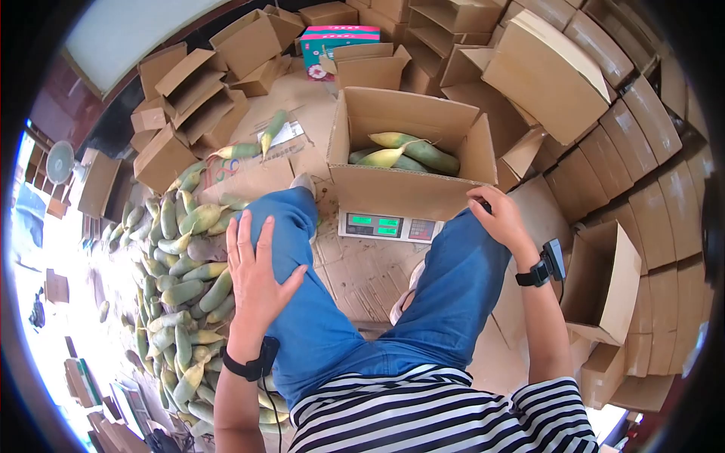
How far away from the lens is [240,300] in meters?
0.272

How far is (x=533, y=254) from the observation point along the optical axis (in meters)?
0.297

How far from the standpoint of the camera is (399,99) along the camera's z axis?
0.458 meters

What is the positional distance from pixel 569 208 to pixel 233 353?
1.265 meters

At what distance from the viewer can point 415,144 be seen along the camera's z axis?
0.572 metres

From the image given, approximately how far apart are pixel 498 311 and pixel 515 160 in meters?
0.550

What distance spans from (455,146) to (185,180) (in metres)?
1.023

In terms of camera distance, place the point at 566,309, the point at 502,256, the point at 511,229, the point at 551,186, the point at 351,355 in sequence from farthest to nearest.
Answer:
the point at 551,186 → the point at 566,309 → the point at 351,355 → the point at 502,256 → the point at 511,229

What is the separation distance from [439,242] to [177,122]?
3.309 ft

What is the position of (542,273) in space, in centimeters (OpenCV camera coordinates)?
(27.3, 6.9, 27.8)

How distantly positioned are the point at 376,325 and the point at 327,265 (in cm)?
25.5

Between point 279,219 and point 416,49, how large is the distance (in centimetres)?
95.3

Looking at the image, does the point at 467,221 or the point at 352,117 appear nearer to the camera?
the point at 467,221

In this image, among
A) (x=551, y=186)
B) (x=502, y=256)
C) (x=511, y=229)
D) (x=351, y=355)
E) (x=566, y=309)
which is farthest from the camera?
(x=551, y=186)

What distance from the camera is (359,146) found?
672 mm

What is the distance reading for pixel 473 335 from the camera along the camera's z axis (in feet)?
1.217

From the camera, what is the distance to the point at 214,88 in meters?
0.640

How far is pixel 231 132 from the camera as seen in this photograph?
86.3 cm

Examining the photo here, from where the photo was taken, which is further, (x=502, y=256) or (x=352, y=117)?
(x=352, y=117)

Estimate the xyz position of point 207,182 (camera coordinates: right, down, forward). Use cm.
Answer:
(-68.0, -20.2, 82.0)

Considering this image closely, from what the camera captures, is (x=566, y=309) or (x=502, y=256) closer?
(x=502, y=256)

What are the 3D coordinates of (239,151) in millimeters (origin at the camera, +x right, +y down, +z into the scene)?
(-510, -316, 802)

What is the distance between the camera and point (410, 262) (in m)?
0.772
